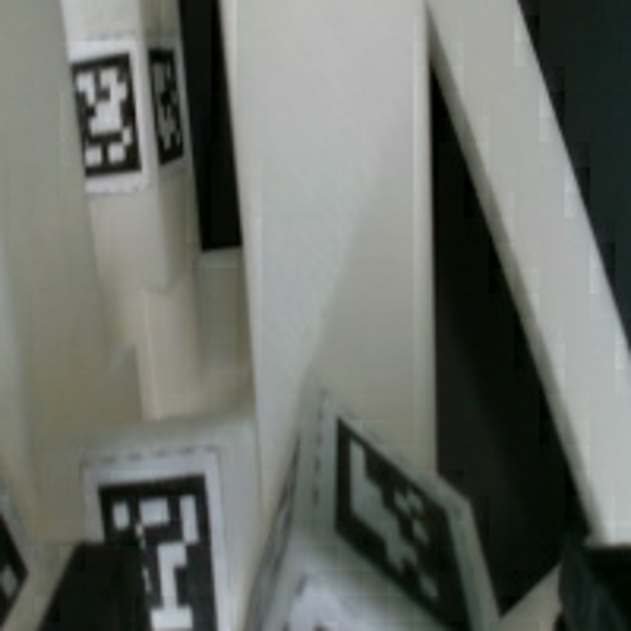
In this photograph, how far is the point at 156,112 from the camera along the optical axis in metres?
0.15

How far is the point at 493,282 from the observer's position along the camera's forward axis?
18.0 centimetres

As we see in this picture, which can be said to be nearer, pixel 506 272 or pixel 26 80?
pixel 26 80

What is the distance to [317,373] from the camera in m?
0.08

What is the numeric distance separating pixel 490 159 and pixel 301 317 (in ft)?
0.29

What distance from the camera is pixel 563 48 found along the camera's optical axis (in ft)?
0.55

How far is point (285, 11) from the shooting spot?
0.07 metres

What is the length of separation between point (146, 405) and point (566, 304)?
12.7cm

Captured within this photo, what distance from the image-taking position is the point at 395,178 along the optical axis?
73 mm

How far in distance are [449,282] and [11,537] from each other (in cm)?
14.3

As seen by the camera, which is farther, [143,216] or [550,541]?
[550,541]

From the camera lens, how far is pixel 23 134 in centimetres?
8.6

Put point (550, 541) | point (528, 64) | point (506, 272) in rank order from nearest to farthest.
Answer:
1. point (528, 64)
2. point (506, 272)
3. point (550, 541)

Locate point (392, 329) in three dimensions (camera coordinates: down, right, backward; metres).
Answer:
(0.001, 0.012, -0.077)

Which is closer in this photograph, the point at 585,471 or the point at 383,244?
the point at 383,244

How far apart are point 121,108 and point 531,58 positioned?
0.12 metres

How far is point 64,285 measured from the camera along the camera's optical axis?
0.10 meters

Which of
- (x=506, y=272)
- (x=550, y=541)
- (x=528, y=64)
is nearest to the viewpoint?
(x=528, y=64)

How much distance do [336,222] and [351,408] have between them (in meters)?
0.02

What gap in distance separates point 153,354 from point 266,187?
0.312ft

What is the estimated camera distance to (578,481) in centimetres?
16.2

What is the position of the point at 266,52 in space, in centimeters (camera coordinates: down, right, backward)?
(-2.1, -0.7, -7.2)

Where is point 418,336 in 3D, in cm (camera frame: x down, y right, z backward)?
(0.2, 1.6, -7.7)
